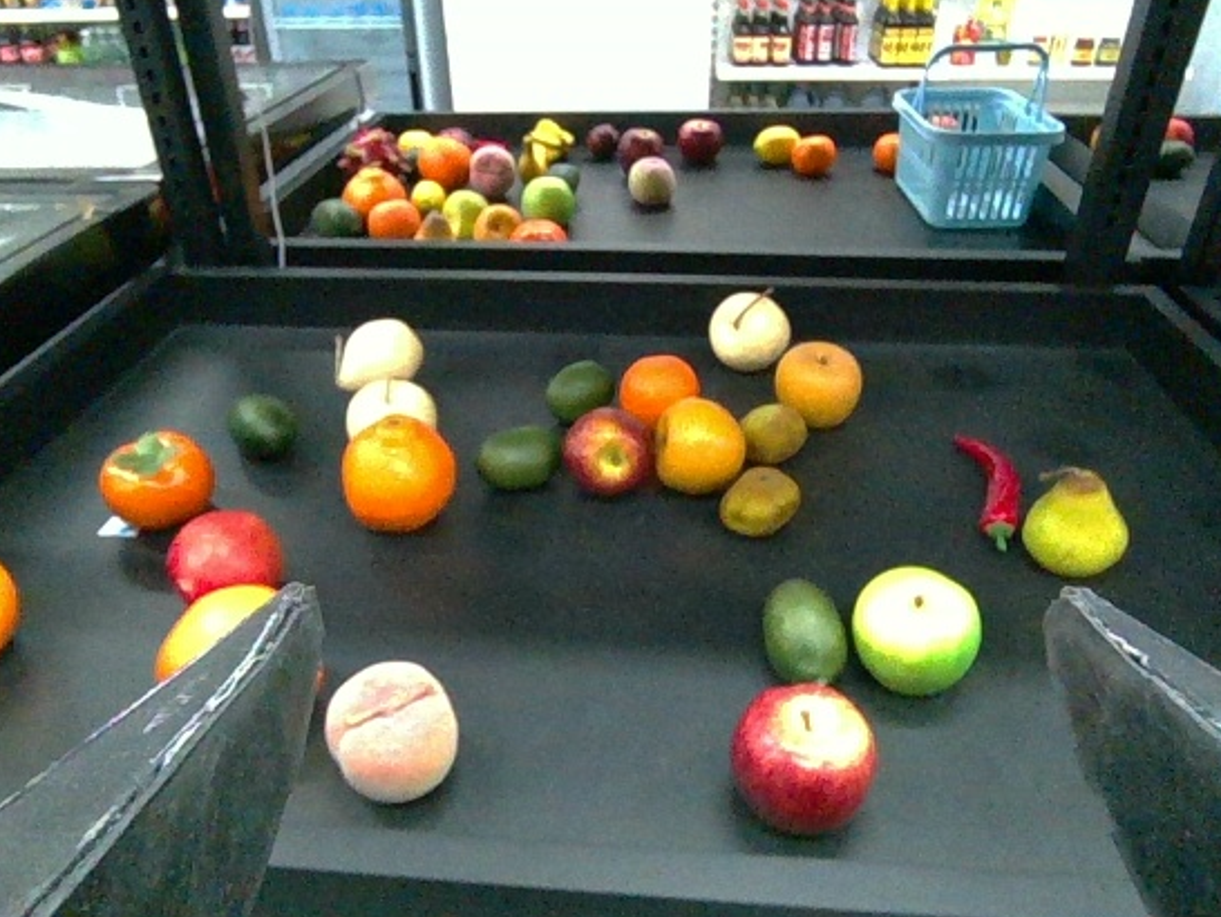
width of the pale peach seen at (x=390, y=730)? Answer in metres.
That'd be about 0.071 m.
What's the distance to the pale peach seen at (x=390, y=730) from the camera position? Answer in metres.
Roughly 0.510 m.
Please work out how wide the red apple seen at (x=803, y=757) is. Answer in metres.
Approximately 0.081 m.
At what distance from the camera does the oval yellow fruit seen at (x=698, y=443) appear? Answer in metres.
Estimated at 0.789 m.
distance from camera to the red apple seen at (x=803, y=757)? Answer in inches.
19.2 in from the camera.
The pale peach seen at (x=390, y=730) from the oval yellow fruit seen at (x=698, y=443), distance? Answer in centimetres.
Looks like 38.1 cm.
